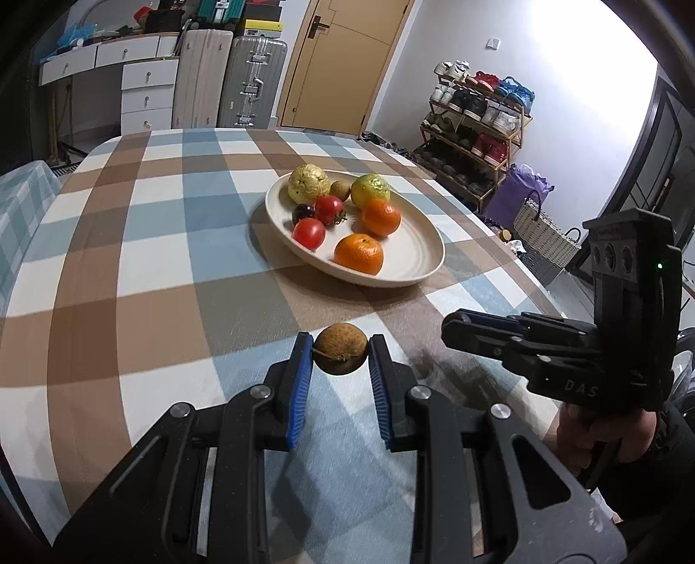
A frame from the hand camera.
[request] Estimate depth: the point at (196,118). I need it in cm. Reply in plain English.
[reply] The point at (196,118) sits about 164.2 centimetres away.
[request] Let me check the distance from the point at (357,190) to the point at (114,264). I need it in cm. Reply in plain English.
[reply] About 30.7 centimetres, straight-line.
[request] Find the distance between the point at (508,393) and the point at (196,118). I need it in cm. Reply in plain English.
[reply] Just about 236.9 centimetres.
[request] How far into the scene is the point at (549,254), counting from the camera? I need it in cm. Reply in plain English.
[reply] 105.0 centimetres, roughly.
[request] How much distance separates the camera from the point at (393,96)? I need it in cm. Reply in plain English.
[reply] Roughly 261.1 centimetres.
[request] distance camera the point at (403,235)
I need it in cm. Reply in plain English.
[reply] 36.5 centimetres, roughly.
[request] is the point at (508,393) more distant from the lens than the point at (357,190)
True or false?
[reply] false
